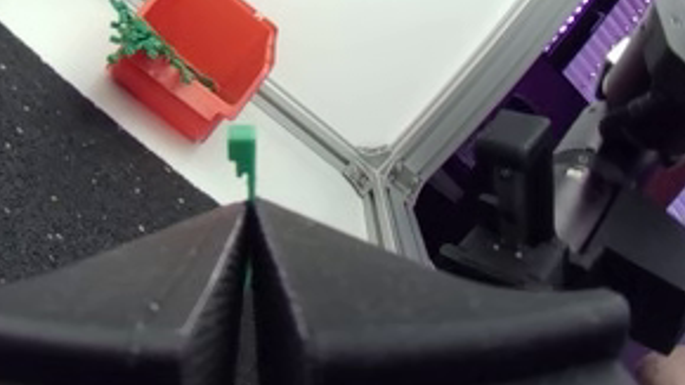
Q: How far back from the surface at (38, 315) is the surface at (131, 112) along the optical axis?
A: How much farther the surface at (131, 112) is than the surface at (38, 315) from the camera: 18.5 inches.
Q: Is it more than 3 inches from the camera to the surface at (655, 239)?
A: Yes
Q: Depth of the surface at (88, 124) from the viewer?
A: In camera coordinates, the surface at (88, 124) has a depth of 16.4 inches.
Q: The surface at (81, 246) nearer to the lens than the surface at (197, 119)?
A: Yes
